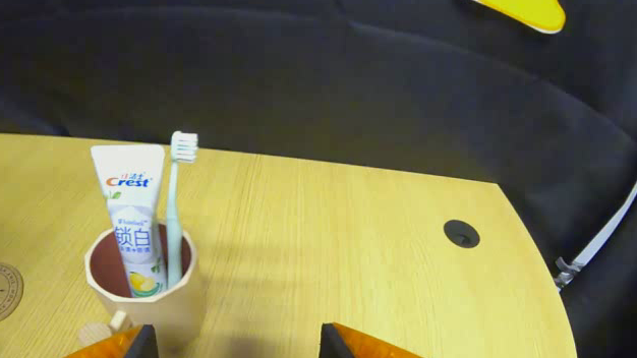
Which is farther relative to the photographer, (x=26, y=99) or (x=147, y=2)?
(x=26, y=99)

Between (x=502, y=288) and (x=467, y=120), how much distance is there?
0.26 meters

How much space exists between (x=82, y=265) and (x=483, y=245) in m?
0.47

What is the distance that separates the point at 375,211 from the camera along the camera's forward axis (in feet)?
1.36

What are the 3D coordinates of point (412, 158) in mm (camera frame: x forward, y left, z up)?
(486, -145, 35)

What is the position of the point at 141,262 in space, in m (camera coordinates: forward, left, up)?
(0.192, 0.117, -0.066)

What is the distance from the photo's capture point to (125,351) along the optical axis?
0.10 meters

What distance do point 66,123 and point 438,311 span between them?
1.989ft

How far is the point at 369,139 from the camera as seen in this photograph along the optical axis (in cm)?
46.0

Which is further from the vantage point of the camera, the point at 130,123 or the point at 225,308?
the point at 130,123

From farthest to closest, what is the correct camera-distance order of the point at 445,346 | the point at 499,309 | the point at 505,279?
the point at 505,279, the point at 499,309, the point at 445,346

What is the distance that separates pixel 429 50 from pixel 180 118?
0.35 metres

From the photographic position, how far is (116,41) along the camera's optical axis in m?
0.31

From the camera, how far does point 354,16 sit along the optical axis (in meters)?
0.33

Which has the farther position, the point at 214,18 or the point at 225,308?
the point at 214,18

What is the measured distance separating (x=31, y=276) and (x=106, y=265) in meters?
0.15

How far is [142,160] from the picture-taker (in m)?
0.18

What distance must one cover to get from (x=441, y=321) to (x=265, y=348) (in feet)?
0.57

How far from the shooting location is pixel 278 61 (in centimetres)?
36.5

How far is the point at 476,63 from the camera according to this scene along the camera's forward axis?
1.203 ft

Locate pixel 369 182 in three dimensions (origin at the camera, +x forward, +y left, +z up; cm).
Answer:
(46.4, -7.4, -0.6)

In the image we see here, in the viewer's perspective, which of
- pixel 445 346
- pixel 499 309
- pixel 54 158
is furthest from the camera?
pixel 54 158

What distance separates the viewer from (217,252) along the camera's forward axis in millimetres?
317
